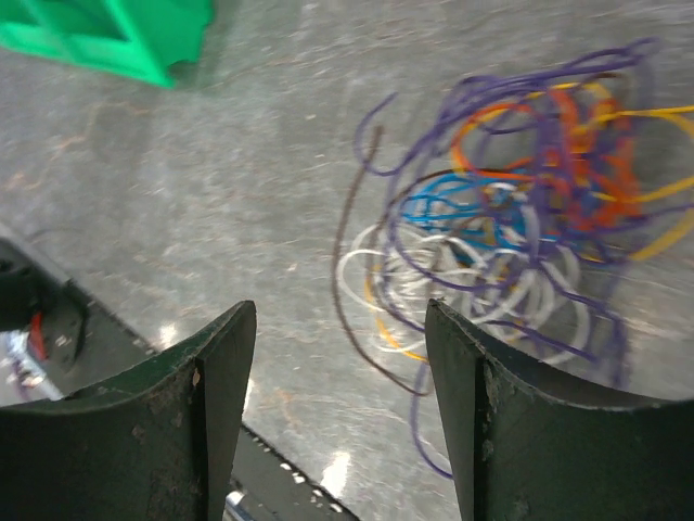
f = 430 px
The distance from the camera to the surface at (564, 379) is eight centimetres.
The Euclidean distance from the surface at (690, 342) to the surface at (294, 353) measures twenty-one centimetres.
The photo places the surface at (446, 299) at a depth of twenty-three centimetres.
